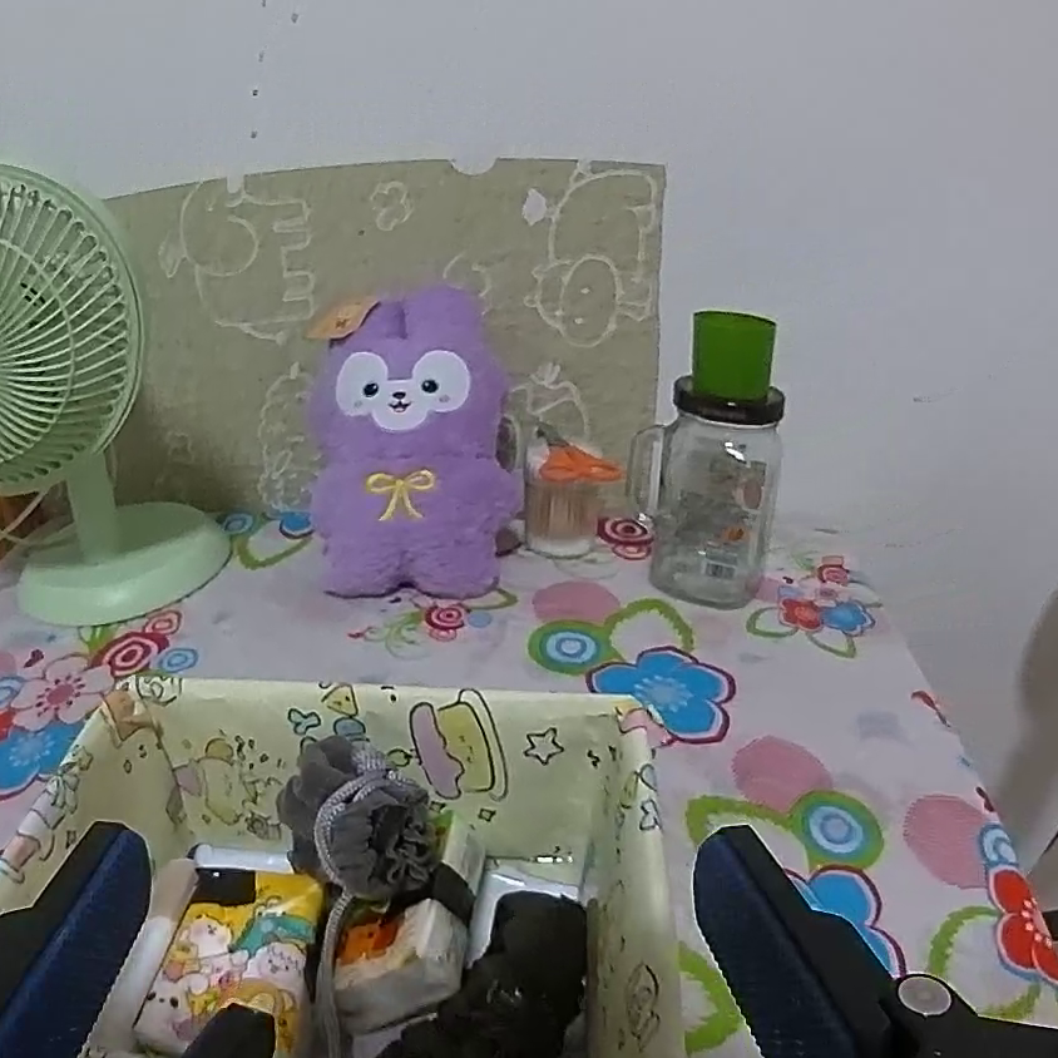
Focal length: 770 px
the purple plush at (415, 494) measured width:
0.121 m
the yellow-green cartoon-print fabric box at (186, 760) depth estimate:
0.292 m
